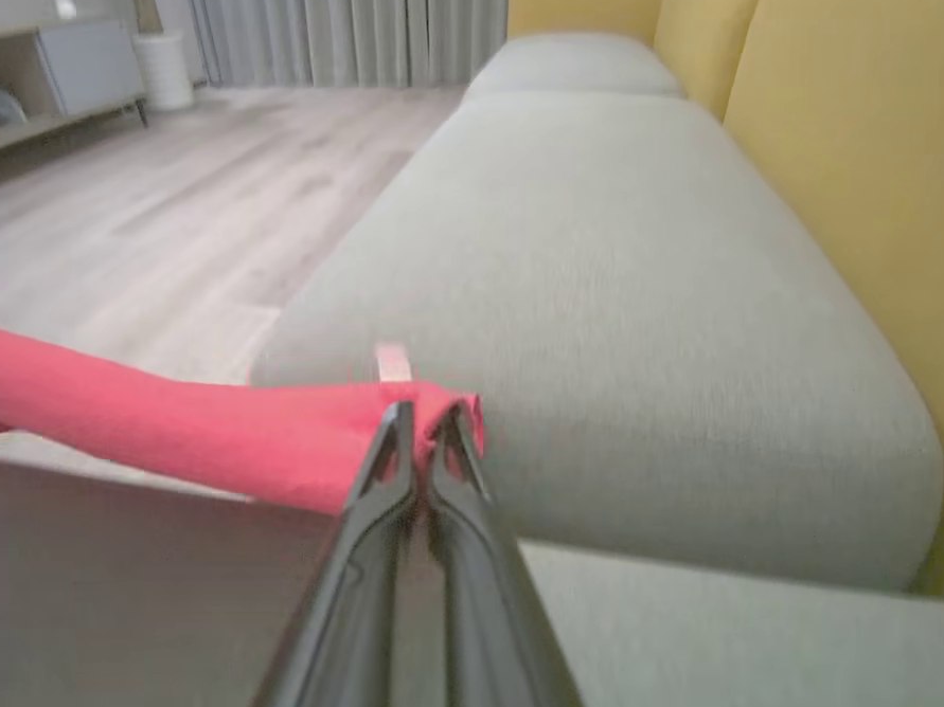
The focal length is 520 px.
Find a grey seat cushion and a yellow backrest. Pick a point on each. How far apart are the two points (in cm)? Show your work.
Grey seat cushion: pixel (597, 277), depth ~ 47.3 cm
Yellow backrest: pixel (911, 108), depth ~ 49.2 cm
Difference across the image ~ 37.0 cm
Depth difference = 49.2 - 47.3 = 1.9 cm
Total distance = sqrt(difference across the image**2 + depth difference**2) = sqrt(37.0**2 + 1.9**2) = 37.0 cm
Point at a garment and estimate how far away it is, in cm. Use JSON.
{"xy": [46, 388], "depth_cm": 15.3}
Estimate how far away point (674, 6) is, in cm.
170.1
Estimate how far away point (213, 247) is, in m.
1.431
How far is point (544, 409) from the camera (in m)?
0.385
